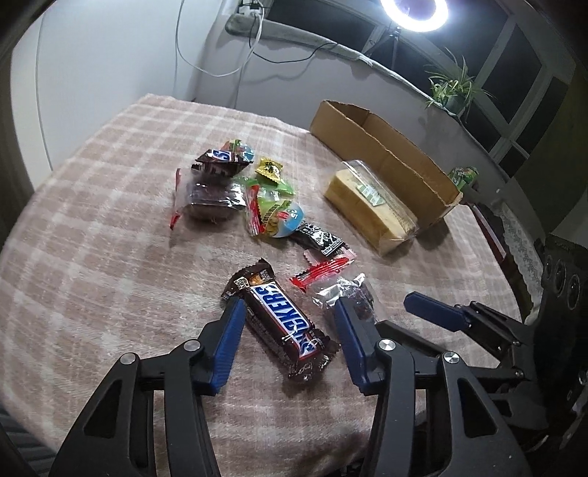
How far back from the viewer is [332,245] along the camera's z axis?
187 mm

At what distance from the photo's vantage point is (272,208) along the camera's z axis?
0.19 metres

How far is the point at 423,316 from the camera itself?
0.507ft

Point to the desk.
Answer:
(92, 220)

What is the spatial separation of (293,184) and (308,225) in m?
0.07

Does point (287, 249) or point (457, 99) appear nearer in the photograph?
point (287, 249)

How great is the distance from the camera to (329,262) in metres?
0.17

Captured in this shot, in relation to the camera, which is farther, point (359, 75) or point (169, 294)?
point (359, 75)

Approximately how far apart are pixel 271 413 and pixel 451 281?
27.6 cm

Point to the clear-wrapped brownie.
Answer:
(353, 294)

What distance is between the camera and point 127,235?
138 mm

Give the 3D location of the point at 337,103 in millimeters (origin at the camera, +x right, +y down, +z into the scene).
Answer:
(85, -251, 341)

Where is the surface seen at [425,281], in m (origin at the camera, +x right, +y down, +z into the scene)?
(0.156, 0.043, 0.225)

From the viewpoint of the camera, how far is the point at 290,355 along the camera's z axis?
11.9cm

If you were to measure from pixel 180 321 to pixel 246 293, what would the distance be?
4.5 cm

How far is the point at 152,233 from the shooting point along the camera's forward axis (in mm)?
148

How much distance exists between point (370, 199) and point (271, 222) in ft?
0.39

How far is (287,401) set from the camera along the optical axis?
0.368 feet

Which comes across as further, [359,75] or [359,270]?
[359,75]
